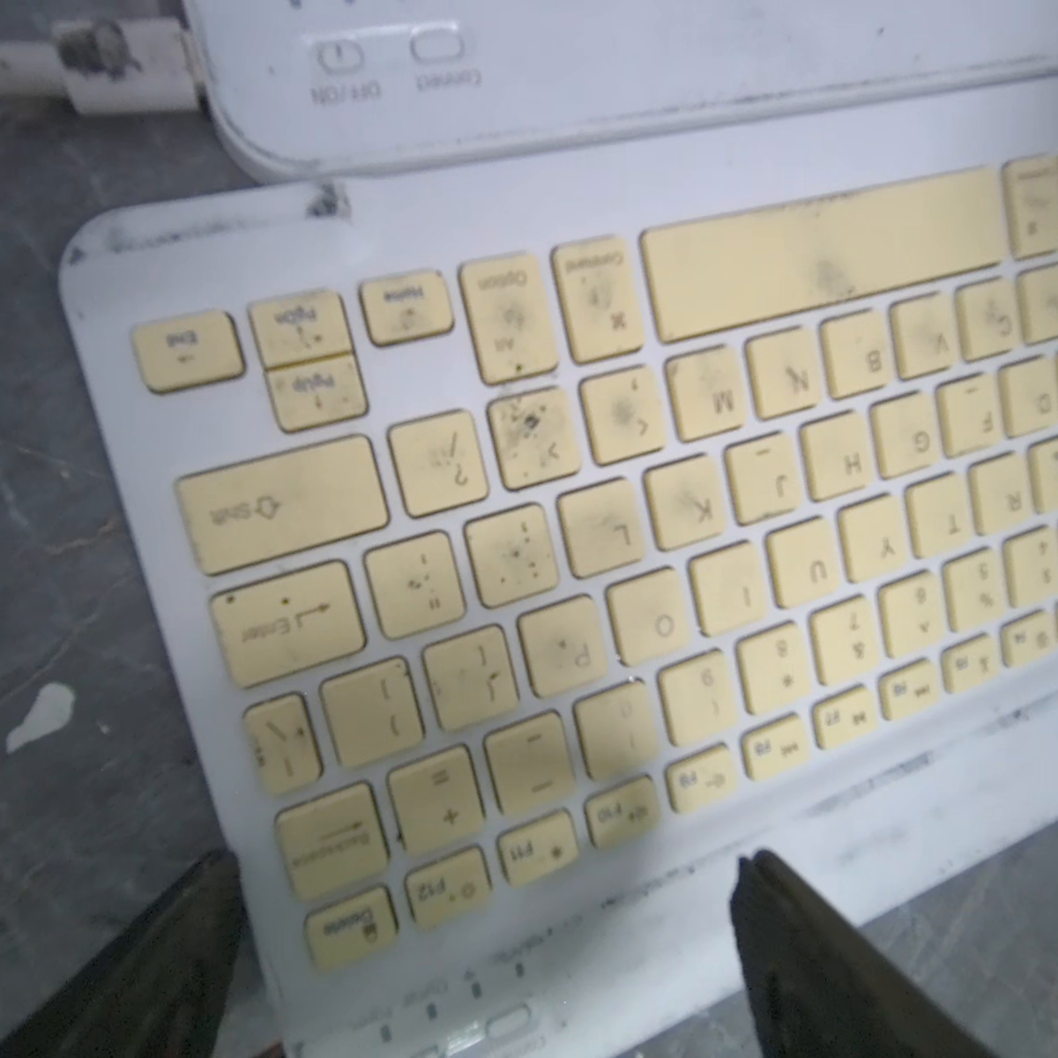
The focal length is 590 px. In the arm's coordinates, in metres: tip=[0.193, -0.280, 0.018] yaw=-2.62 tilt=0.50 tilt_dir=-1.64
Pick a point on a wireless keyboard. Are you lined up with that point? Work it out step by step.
Wireless keyboard: pixel (689, 487)
Going straight down, the gripper lands at: (478, 837)
Offset right in the picture ≈ 0.040 m
Offset up in the picture ≈ 0.058 m
Picture right, in the arm's axes = (cos(yaw), sin(yaw)) = (cos(-2.62), sin(-2.62)) = (-0.867, -0.498)
Picture up, in the arm's axes = (-sin(yaw), cos(yaw)) = (0.498, -0.867)
Move = offset right * picture right + offset up * picture up = 0.040 * (-0.867, -0.498) + 0.058 * (0.498, -0.867) = (-0.006, -0.070) m
New position = tip + move = (0.193, -0.280) + (-0.006, -0.070) = (0.187, -0.350) m
Length of the move = sqrt((-0.006)^2 + (-0.070)^2) = 0.070 m
Lined up (within 0.02 m)? 0.070 >= 0.02, so no
